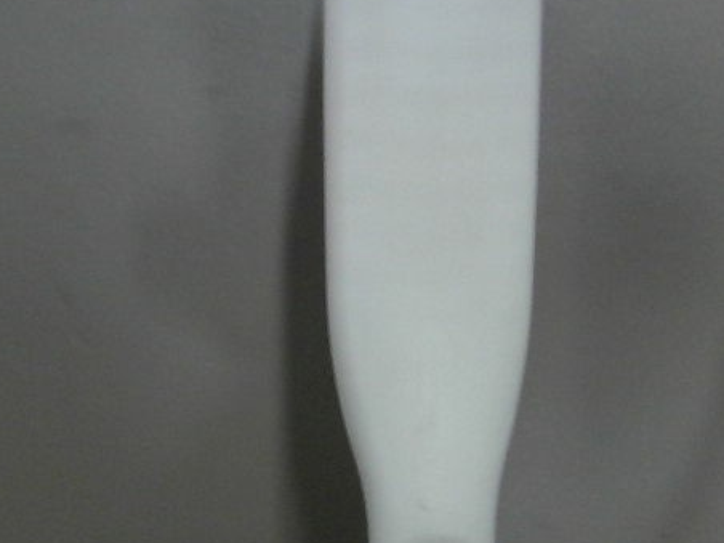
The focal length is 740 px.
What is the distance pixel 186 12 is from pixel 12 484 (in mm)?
173

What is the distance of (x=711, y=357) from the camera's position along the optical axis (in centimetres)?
25.3

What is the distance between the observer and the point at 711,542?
10.26 inches

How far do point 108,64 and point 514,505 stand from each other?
20.4 centimetres

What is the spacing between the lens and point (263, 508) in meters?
0.261

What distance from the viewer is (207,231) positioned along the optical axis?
251mm

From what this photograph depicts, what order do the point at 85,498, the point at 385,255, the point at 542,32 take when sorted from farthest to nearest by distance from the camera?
1. the point at 85,498
2. the point at 542,32
3. the point at 385,255

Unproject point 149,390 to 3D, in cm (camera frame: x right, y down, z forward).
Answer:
(-7.3, 4.1, 25.7)

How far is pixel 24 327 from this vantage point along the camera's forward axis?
0.835 ft

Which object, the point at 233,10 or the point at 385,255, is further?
the point at 233,10

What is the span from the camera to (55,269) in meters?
0.252

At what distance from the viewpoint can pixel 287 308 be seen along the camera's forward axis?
0.831 ft

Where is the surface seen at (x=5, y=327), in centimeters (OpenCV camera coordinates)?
(-12.2, 1.9, 25.5)

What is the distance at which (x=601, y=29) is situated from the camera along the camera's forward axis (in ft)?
0.788

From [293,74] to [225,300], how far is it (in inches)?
3.13

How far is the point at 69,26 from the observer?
243mm

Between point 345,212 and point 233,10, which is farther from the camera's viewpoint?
point 233,10

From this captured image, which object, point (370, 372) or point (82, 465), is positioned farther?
point (82, 465)

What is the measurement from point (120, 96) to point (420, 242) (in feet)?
0.549

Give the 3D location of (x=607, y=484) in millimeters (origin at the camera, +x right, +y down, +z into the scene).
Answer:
(85, 74, 257)

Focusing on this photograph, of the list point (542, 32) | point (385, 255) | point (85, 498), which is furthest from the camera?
point (85, 498)

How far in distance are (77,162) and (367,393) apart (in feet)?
0.563

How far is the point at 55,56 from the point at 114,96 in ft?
0.077
